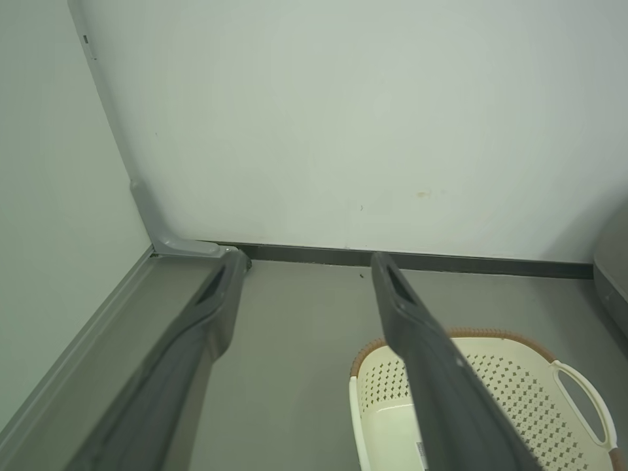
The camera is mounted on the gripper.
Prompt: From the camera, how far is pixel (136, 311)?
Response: 70.2 cm

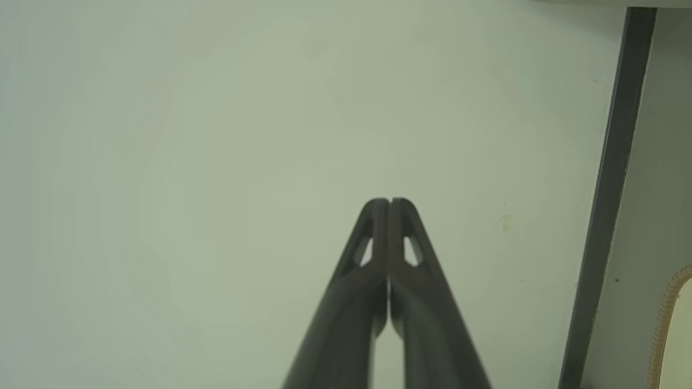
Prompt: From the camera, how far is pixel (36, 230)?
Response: 67.6 cm

